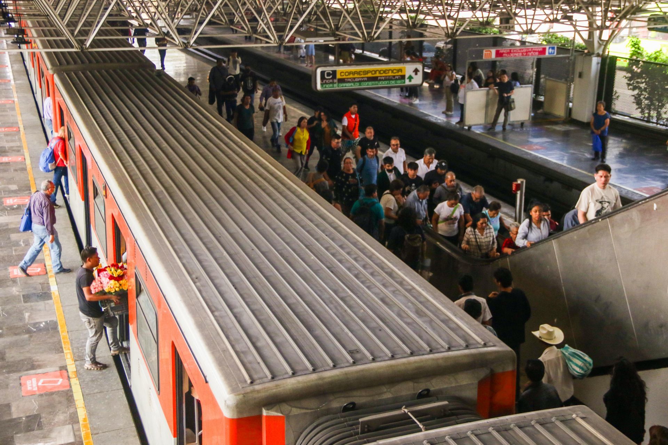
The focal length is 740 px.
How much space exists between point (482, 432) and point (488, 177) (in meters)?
14.5

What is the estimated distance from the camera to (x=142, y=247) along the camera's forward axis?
17.9 feet

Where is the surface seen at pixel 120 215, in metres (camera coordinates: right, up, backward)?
(-1.86, 0.06, -6.51)

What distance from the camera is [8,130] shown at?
1914 cm

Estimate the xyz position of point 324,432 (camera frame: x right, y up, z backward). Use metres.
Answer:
(-0.05, -1.01, -3.57)

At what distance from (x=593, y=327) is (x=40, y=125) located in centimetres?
1614

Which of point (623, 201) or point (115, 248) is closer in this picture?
point (115, 248)

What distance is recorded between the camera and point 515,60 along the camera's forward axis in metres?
23.3

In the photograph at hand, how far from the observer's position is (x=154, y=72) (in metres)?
11.8

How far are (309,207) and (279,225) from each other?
0.50 meters

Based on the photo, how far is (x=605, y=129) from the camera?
16578mm

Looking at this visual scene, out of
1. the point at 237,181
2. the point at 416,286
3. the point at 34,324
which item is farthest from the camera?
the point at 34,324

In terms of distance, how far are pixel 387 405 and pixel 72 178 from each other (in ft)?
27.4

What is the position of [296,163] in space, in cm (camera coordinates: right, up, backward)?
(-71, 111, -1403)

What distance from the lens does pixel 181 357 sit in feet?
14.6

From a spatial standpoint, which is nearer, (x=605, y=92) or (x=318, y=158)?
(x=318, y=158)

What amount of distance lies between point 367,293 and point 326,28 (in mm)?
22588

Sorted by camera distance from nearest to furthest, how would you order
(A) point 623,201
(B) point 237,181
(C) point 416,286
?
(C) point 416,286 → (B) point 237,181 → (A) point 623,201

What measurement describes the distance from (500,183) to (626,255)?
32.8ft

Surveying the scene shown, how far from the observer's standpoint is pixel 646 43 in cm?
3475

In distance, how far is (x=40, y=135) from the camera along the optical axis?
60.7 feet

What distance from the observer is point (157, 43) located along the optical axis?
1828 cm

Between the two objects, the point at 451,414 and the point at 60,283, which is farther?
the point at 60,283
